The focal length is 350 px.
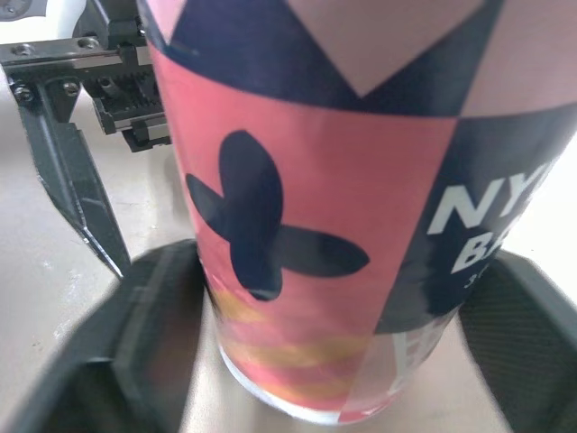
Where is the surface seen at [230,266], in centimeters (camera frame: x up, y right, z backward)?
(-0.9, -1.1, -6.4)

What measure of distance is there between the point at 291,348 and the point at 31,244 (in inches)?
5.05

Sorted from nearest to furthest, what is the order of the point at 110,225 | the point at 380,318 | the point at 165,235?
the point at 380,318 < the point at 110,225 < the point at 165,235

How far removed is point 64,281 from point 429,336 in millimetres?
124

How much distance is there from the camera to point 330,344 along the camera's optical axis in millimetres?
66

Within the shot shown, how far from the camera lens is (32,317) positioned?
11.7cm

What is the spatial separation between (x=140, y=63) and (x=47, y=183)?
53 millimetres

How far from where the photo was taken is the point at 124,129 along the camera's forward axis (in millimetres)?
149

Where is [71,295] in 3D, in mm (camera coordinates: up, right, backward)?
(-27, -77, -124)

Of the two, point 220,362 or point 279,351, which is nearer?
point 279,351

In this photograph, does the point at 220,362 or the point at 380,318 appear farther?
the point at 220,362

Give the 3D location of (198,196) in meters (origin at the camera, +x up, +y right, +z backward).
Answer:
(0.004, -0.016, -0.061)

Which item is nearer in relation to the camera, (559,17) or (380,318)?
(559,17)

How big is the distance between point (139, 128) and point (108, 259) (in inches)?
2.80

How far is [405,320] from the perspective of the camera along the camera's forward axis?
6.4 centimetres

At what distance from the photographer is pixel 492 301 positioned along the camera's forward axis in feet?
0.233

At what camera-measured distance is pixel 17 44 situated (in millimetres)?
115

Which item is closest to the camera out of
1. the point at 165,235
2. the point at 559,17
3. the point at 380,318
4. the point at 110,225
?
the point at 559,17

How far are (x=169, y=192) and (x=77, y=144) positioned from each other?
0.176ft

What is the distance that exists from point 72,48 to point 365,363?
133 millimetres

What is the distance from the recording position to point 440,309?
0.223 ft

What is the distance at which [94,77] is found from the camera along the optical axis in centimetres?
12.4

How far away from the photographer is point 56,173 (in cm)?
10.7
